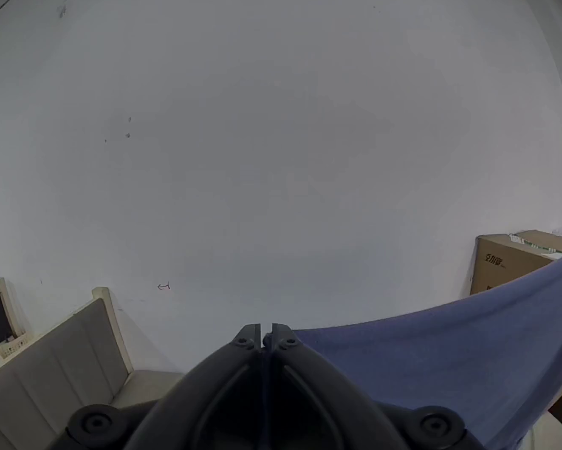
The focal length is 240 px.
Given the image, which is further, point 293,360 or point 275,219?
point 275,219

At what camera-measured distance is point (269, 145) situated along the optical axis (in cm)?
73.4

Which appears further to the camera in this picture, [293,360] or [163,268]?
[163,268]

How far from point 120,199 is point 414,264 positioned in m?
1.102

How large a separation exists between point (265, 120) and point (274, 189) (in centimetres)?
22.6

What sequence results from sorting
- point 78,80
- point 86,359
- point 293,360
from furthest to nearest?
point 78,80 > point 86,359 > point 293,360

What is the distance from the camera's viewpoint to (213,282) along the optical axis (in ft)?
2.575

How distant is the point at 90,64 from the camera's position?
0.639 meters

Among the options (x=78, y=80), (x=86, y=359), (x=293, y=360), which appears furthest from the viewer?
(x=78, y=80)

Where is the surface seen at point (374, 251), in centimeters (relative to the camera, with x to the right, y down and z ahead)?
(32.6, 9.3, 79.9)

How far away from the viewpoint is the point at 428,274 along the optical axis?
82.5 centimetres

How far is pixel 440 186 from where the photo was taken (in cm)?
78.0

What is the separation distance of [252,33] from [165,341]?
3.926 ft

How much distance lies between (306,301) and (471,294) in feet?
2.511

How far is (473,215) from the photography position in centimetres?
80.4

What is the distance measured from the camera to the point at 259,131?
0.726 metres

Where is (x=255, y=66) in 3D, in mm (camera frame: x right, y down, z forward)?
(-81, -529, 692)

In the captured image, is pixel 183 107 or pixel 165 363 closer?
pixel 183 107

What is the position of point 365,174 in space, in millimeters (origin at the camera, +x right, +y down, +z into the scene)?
(280, -168, 761)

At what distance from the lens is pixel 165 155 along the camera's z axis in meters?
0.719

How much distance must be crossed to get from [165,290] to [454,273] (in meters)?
1.142

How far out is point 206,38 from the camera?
664 millimetres

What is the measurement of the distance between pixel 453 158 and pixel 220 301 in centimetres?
102.7
